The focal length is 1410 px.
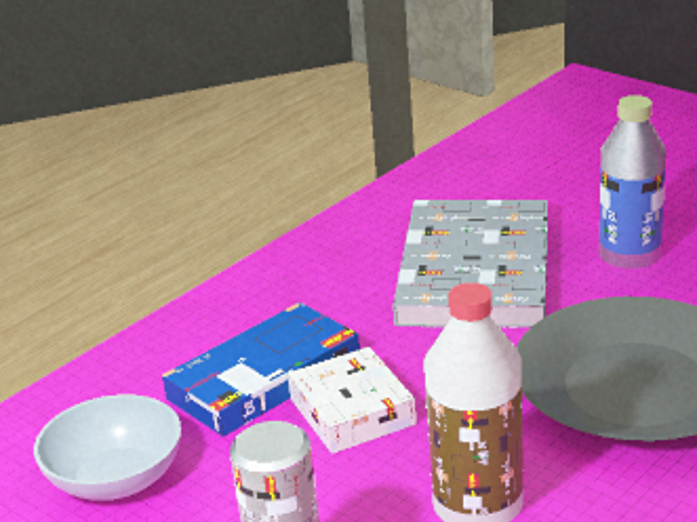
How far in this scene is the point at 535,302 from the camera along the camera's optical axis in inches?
49.53

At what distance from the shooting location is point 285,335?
123.7 centimetres

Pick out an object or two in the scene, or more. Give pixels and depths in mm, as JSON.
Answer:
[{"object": "bowl", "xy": [108, 447], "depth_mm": 1155}, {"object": "box", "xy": [352, 398], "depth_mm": 1146}]

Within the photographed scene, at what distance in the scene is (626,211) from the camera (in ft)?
4.29

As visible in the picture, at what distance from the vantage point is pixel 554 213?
4.733 feet

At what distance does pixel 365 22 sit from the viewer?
2935 millimetres

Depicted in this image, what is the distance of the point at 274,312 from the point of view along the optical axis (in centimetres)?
132.2

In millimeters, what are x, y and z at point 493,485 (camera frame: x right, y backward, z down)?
(105, -1017, 163)

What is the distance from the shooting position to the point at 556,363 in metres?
1.20

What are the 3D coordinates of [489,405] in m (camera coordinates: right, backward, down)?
(0.099, -0.981, 0.101)

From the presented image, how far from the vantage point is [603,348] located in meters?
1.22
